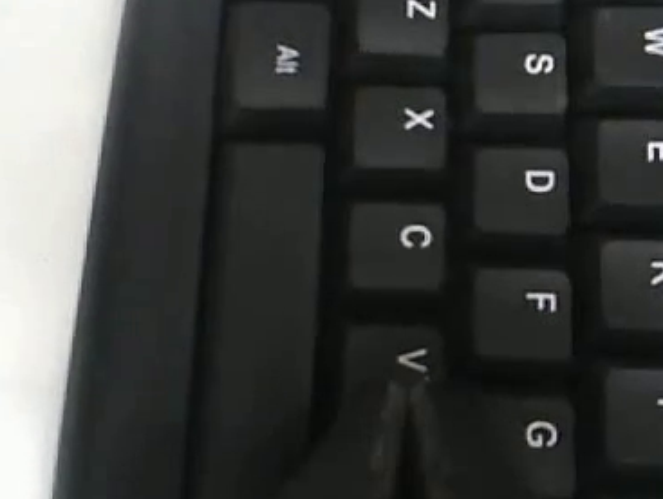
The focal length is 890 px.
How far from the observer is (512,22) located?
14.5 centimetres

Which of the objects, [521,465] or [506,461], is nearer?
[506,461]

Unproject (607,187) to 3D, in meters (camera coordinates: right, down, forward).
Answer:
(0.043, -0.010, 0.136)

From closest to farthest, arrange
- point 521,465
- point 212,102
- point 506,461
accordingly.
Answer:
1. point 506,461
2. point 521,465
3. point 212,102

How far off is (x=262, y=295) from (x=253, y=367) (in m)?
0.011

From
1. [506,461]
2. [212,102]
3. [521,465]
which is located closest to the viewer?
[506,461]

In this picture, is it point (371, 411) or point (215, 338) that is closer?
point (371, 411)

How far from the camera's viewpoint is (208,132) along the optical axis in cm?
14.7

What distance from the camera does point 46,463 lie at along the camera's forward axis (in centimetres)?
15.1

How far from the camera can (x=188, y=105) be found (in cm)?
14.9

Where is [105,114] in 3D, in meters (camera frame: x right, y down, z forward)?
(-0.041, -0.024, 0.164)

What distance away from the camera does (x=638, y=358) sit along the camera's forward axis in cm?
13.1

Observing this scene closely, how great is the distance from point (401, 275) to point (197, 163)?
0.038 m

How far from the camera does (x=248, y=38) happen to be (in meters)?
0.147

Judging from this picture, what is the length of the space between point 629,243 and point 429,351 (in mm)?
35

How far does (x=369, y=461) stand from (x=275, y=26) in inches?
3.21

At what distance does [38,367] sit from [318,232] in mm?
55

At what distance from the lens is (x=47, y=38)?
16.9 centimetres

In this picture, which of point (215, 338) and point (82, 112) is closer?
point (215, 338)

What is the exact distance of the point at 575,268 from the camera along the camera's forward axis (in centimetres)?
13.5

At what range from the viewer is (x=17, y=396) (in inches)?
6.07

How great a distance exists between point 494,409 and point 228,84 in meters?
0.067

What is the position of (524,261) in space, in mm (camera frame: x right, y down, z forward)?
(30, 2, 136)
